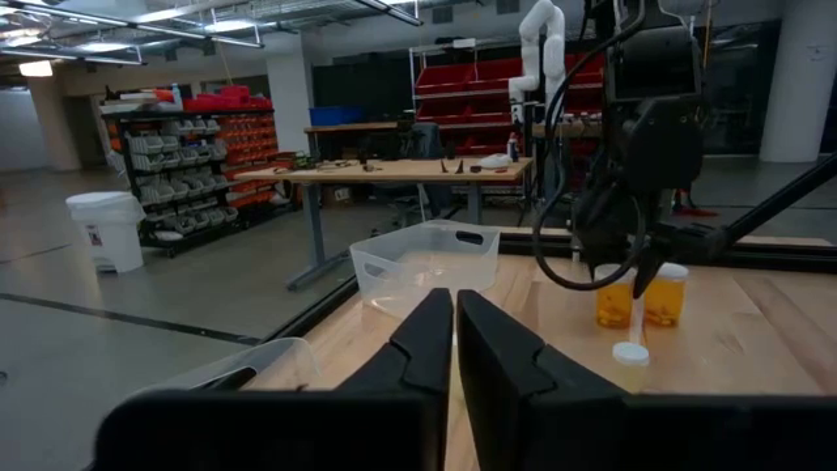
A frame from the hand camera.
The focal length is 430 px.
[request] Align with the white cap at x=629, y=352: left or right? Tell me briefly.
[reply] That's right.
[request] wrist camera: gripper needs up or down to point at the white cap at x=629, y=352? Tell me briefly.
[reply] Direction: down.
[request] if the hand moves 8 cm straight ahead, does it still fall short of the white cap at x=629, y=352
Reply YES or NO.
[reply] YES
